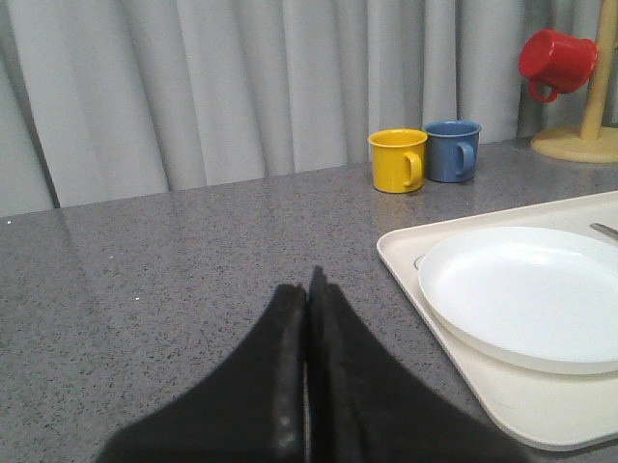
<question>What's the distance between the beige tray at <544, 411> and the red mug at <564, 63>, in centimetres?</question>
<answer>49.9 cm</answer>
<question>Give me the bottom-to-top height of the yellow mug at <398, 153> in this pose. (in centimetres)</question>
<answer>6.9 cm</answer>
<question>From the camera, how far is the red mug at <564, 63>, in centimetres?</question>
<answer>62.9 cm</answer>
